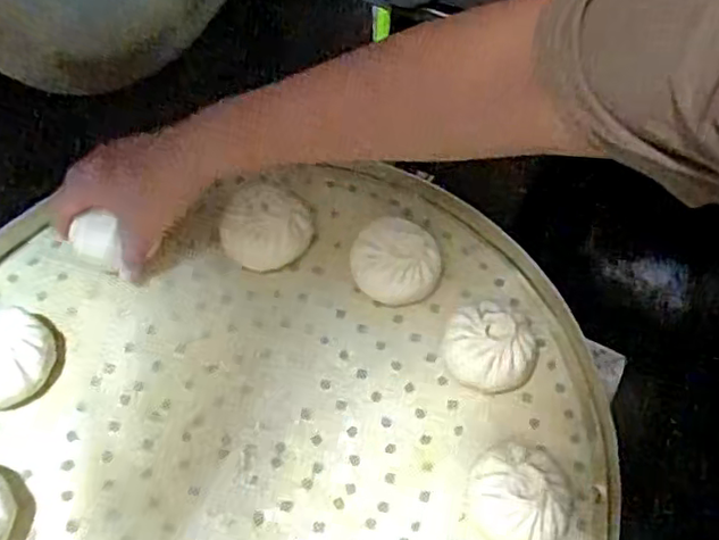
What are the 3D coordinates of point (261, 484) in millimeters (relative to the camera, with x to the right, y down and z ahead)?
(-66, 146, 475)

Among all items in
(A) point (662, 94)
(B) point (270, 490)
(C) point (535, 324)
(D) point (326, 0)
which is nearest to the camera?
(A) point (662, 94)

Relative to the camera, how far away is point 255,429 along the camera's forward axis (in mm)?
494

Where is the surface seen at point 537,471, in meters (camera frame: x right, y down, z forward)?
(0.115, 0.129, 0.440)

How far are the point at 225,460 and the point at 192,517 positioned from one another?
0.041 meters

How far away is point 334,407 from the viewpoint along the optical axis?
1.657 ft

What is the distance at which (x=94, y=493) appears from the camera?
472 millimetres

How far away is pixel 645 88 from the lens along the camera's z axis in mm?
306

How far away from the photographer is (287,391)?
1.667 ft

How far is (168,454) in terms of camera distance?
485 mm

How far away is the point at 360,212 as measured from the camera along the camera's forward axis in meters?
0.580

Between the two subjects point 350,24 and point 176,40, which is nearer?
point 176,40

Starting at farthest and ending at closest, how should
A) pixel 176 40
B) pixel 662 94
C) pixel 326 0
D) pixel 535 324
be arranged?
pixel 326 0
pixel 176 40
pixel 535 324
pixel 662 94

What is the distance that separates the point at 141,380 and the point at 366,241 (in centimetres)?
19.1

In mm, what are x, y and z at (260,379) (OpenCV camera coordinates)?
(-72, 80, 513)

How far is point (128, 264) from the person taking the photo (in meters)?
0.510

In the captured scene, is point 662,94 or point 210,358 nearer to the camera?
point 662,94

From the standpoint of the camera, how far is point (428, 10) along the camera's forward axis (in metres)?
0.762

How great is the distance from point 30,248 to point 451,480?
36.5 centimetres

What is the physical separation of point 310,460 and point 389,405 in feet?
0.225

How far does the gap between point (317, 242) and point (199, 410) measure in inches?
6.34

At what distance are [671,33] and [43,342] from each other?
430 millimetres

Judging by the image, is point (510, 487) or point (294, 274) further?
point (294, 274)
